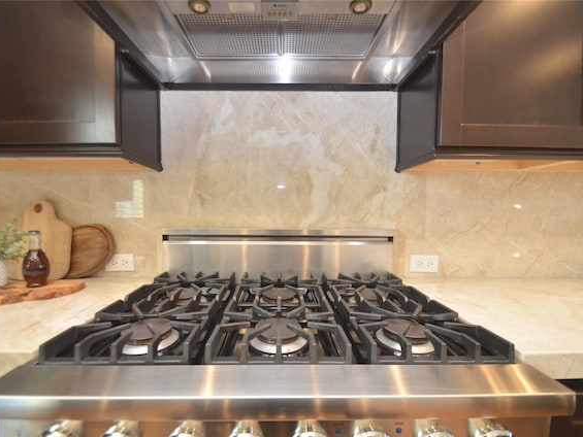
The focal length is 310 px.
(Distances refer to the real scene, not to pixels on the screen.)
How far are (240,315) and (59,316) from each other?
521mm

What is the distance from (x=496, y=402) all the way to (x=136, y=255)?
132 cm

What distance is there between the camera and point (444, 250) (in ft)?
4.57

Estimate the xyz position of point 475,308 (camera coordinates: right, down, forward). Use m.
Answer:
(0.58, 0.29, 0.98)

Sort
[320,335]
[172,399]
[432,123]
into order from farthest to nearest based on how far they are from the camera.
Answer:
[432,123] > [320,335] > [172,399]

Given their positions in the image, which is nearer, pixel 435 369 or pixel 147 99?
pixel 435 369

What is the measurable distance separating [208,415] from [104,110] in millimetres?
912

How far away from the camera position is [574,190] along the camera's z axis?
1402 millimetres

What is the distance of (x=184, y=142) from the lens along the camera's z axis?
1326mm

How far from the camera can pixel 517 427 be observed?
63 centimetres

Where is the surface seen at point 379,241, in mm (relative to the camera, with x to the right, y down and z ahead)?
(381, 101, 1343)

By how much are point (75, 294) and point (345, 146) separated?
47.4 inches

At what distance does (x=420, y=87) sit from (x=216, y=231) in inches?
38.1

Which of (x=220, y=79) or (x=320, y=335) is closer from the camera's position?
(x=320, y=335)

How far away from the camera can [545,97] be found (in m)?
0.99

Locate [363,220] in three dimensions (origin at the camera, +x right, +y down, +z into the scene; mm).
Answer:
(321, 7, 1374)

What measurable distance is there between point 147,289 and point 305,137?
2.92ft

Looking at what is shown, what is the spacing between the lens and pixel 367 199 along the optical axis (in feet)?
4.50

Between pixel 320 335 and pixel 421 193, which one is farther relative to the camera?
pixel 421 193

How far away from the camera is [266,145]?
1343 millimetres

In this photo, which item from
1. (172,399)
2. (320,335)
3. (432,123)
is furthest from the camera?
(432,123)

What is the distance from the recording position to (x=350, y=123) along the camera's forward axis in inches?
53.3

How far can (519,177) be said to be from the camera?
1389 millimetres
